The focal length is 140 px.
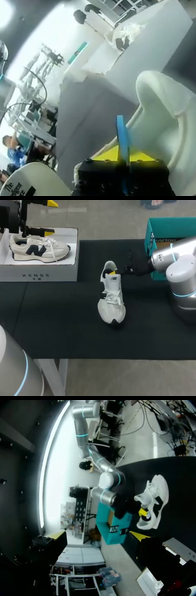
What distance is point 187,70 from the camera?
207mm

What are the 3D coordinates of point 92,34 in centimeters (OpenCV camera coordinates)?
(-27.2, -205.8, 412.3)

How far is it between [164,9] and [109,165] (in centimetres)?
32.8

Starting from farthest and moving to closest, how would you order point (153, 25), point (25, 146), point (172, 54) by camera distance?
point (25, 146)
point (172, 54)
point (153, 25)

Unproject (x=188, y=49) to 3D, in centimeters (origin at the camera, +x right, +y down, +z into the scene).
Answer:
(19.1, -10.8, 23.3)

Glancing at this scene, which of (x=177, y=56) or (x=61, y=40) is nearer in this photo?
(x=177, y=56)

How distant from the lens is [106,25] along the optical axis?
13.497 ft

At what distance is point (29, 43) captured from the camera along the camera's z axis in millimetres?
3857

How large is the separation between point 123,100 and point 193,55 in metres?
0.199

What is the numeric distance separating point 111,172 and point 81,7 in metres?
4.958

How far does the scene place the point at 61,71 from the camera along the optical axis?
416.8cm

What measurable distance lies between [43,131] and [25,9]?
12.625ft

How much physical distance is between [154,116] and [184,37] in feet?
0.924

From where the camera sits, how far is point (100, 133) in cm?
34.6

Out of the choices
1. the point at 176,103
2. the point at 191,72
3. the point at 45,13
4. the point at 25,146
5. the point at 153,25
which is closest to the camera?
the point at 176,103

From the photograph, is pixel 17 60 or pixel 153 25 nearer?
pixel 153 25

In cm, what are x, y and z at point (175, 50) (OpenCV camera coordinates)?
(18.0, -11.6, 27.0)

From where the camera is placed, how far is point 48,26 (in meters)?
3.846

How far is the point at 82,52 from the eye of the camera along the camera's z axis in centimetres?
94.5

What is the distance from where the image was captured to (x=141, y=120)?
0.119 meters

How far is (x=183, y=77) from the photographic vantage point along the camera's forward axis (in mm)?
207

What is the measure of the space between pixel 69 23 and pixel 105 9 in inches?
52.46

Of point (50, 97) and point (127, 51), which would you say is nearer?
point (127, 51)
